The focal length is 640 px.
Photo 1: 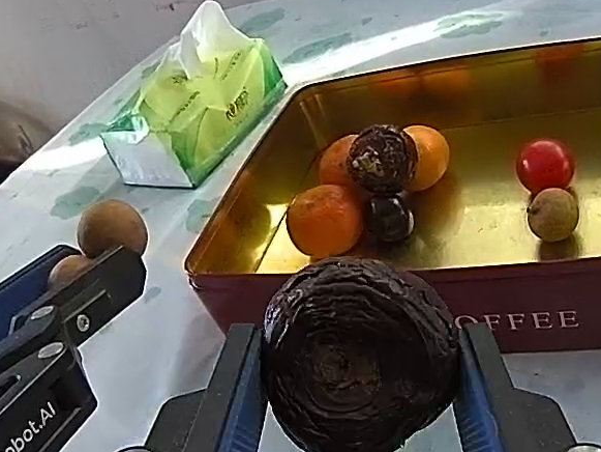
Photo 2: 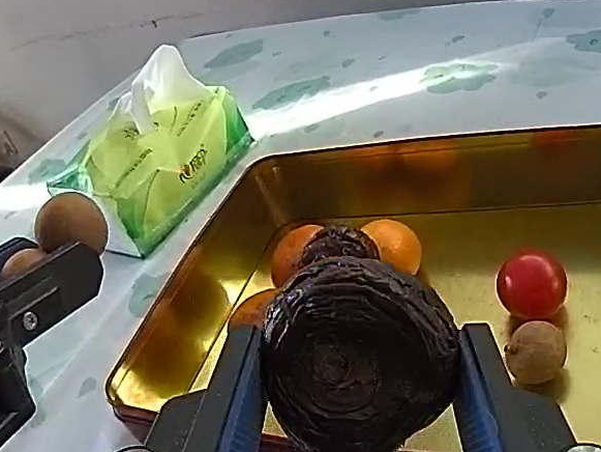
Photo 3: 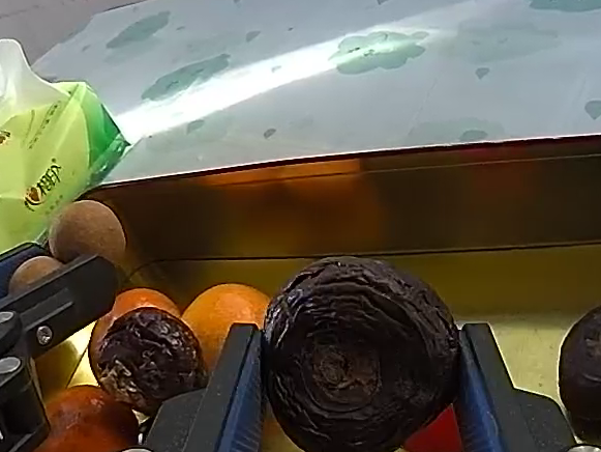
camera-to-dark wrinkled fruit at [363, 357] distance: 109 mm.
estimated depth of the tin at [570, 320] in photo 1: 234 mm.
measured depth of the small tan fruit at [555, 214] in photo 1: 286 mm.
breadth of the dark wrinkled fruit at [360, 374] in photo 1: 37 mm.
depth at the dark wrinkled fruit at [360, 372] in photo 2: 110 mm.
